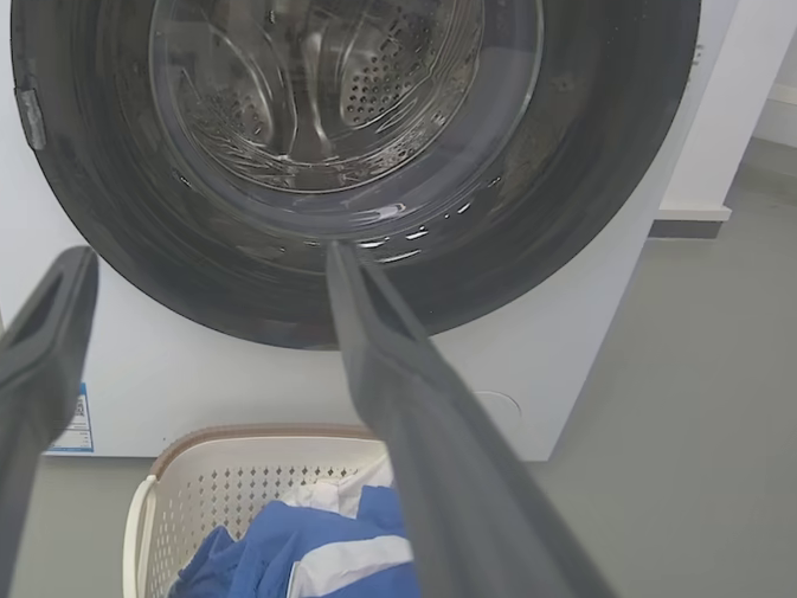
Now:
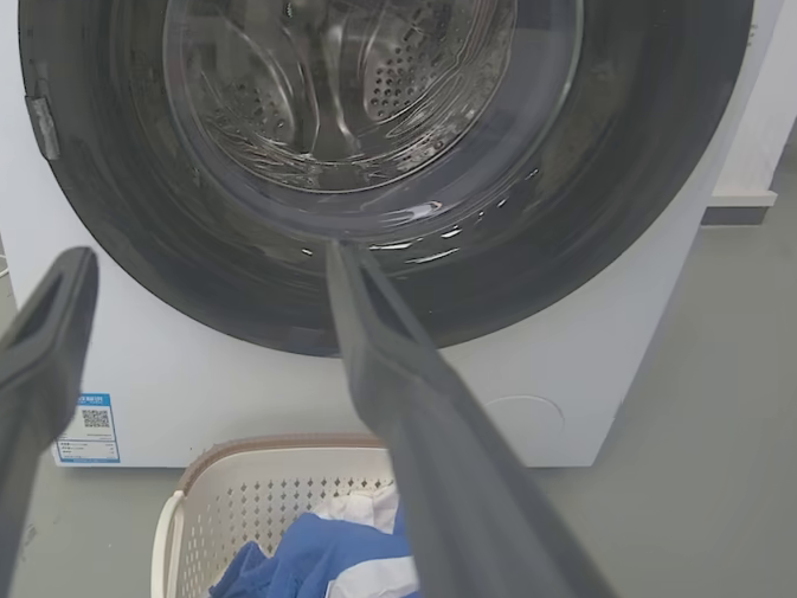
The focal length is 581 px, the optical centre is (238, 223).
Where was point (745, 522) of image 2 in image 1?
[690, 517]
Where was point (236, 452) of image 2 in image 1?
[207, 440]
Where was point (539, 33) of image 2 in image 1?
[504, 50]
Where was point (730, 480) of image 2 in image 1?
[677, 477]
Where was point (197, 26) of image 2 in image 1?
[181, 29]
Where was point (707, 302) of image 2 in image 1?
[662, 310]
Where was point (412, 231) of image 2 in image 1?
[379, 230]
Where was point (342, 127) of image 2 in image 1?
[319, 130]
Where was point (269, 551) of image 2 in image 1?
[237, 536]
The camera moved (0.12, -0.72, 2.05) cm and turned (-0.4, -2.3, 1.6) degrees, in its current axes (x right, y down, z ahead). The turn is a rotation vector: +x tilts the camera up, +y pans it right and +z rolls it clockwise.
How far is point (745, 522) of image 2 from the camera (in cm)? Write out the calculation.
Match in image 1: (690, 517)
Lens distortion: too large to triangulate
Depth by eye: about 60.6 cm
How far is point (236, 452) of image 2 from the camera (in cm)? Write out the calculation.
Match in image 1: (207, 440)
Lens distortion: small
Without the rotation = (207, 440) rotated by (0.4, 2.3, -1.6) degrees = (236, 436)
Shift in y = 436 - 452 = -16 px
Pixels from centre = 436 - 223 = 213 px
Depth = (focal length * move down - pixels from centre * move ahead) / shift = (581 * (-0.72) - 213 * 2.05) / (-16) = (-418.32 - 436.65) / (-16) = -854.97 / (-16) = 53.4 cm
